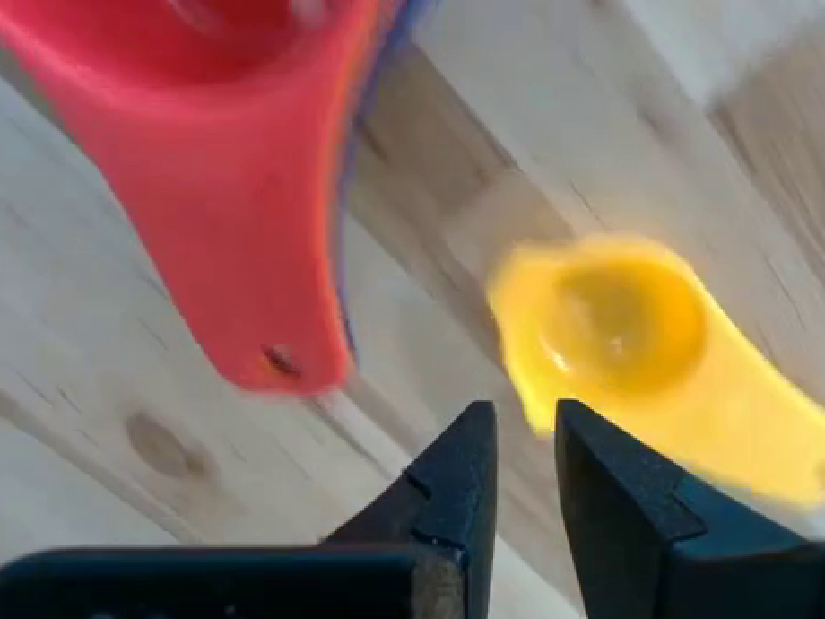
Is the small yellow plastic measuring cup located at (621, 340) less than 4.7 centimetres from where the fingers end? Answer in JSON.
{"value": false}
